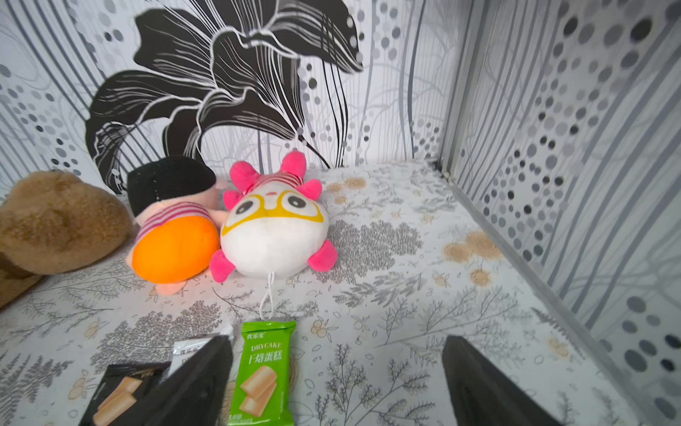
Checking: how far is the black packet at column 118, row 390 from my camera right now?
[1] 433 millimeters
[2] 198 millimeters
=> 2
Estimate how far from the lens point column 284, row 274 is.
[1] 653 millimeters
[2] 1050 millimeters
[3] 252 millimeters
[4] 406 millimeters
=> 3
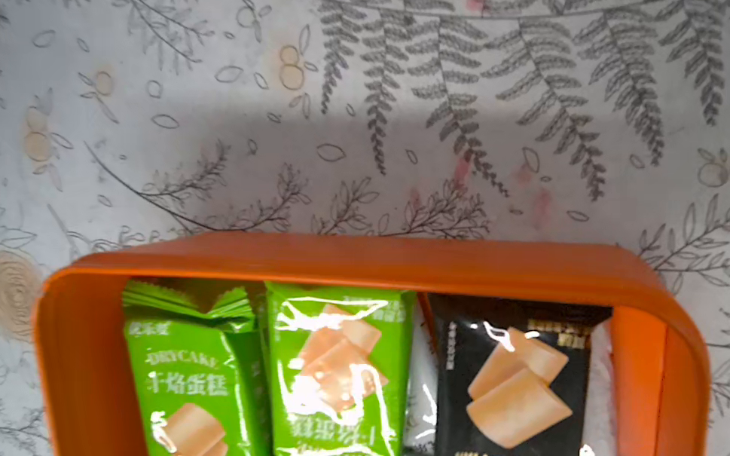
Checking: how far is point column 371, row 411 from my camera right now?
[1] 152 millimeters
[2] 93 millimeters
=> 1
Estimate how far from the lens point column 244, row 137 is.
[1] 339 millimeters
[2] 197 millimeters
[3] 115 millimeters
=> 2
